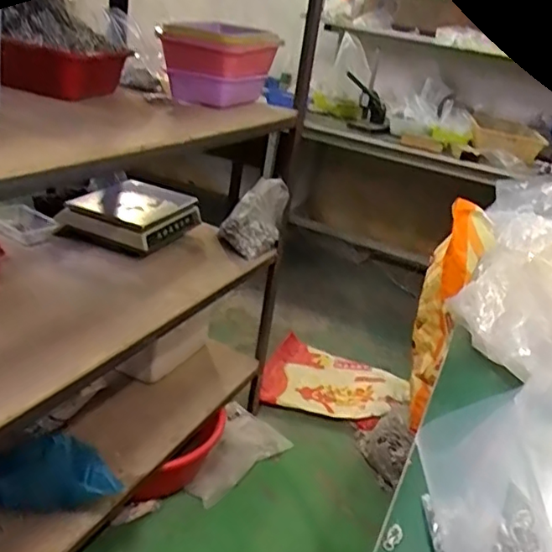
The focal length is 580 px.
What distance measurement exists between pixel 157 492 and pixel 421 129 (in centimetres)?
189.0

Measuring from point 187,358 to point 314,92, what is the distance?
1.600 m

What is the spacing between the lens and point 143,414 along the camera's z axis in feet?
4.785

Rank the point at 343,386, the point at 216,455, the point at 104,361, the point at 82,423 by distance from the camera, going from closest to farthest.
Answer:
the point at 104,361, the point at 82,423, the point at 216,455, the point at 343,386

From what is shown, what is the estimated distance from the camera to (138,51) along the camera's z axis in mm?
1371

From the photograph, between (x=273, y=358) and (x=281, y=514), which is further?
(x=273, y=358)

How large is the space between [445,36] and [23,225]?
2.091 m

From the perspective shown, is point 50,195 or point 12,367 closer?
point 12,367

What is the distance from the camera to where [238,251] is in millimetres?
1482

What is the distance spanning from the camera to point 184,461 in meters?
1.435

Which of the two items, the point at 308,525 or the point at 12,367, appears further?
the point at 308,525

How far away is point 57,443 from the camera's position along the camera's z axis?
1.029 meters

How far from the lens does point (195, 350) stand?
1.682 meters

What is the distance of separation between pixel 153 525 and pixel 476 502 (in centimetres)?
101.7

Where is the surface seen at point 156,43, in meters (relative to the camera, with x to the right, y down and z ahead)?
(-0.299, -0.582, 1.450)

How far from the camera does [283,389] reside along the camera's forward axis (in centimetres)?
197.3

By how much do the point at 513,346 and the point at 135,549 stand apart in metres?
0.984

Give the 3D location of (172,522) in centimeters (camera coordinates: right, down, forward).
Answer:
(-25.5, 60.6, 142.7)

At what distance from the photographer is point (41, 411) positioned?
898mm

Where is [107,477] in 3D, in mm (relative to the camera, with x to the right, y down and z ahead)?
(-327, 393, 1129)

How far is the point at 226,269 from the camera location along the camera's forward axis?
1415mm

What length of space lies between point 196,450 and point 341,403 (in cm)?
59.8

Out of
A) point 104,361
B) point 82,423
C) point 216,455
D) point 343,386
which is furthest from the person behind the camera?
point 343,386
